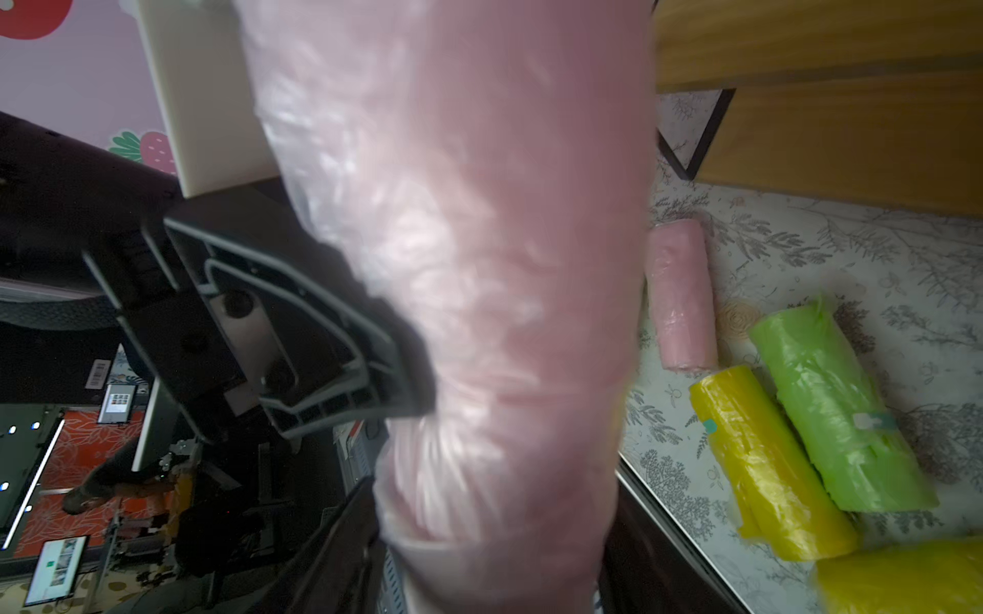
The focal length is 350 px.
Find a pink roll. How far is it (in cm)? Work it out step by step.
Pixel: (677, 271)
Edges: (672, 222), (688, 371)
Apparent span = √((688 − 672)² + (371 − 222)²) = 150 px
Actual span ≈ 14.3 cm
Distance from the camera = focal length × actual span / apparent span = 350 × 14.3 / 150 = 33.4 cm
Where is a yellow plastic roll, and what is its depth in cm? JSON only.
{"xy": [790, 512], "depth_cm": 25.3}
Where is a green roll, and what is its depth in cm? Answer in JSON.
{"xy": [861, 457], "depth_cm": 23.2}
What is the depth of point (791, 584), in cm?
27.6
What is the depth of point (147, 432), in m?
0.715
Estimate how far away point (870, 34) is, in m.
0.175
